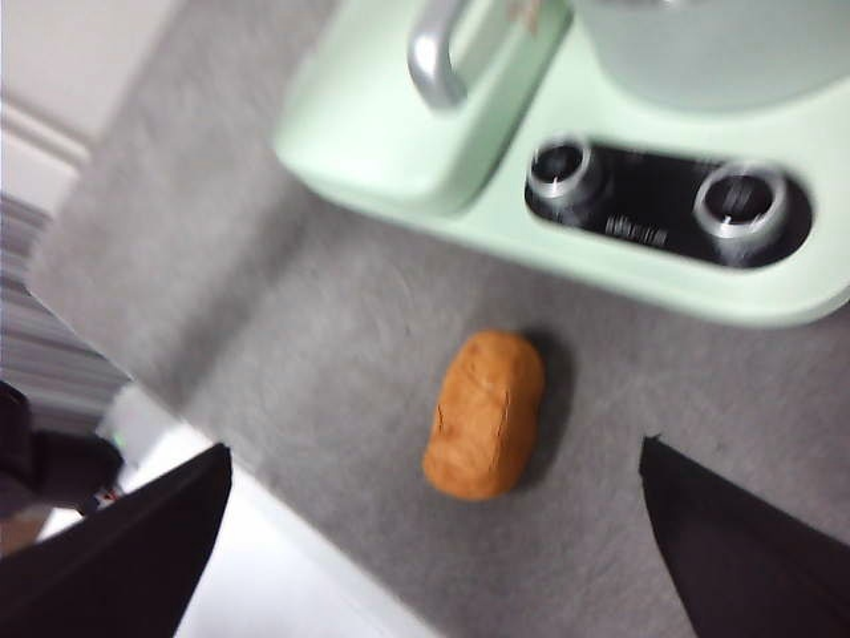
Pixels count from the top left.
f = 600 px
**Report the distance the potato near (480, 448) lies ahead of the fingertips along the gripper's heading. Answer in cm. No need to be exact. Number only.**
15

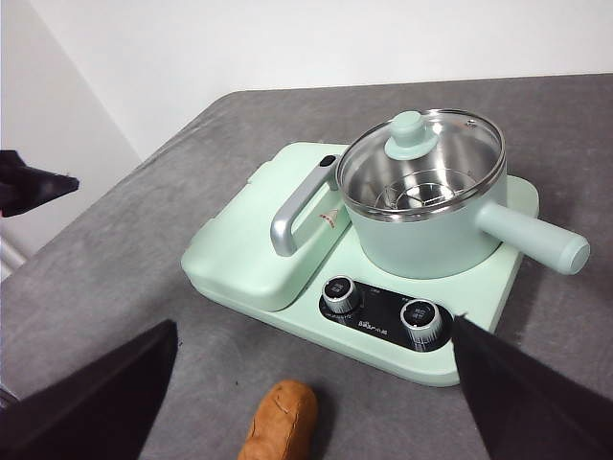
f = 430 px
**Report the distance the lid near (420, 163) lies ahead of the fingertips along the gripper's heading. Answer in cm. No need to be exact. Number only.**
29

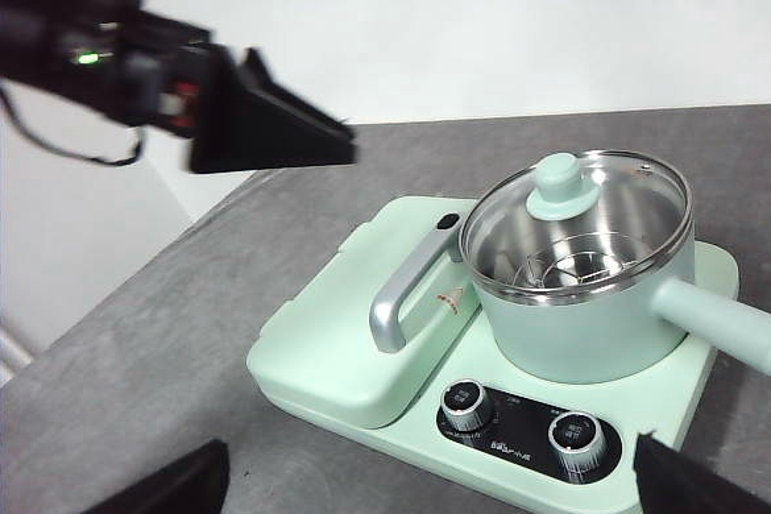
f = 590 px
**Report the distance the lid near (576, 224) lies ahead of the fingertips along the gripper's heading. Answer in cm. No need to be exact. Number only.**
30

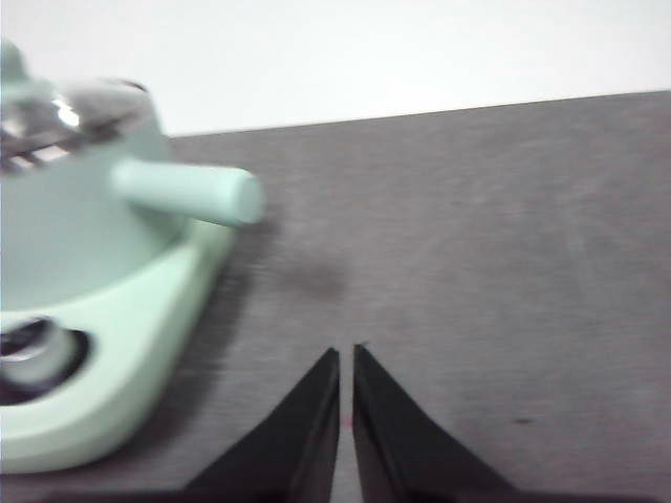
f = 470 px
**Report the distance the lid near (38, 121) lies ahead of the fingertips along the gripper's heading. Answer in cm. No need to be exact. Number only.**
19

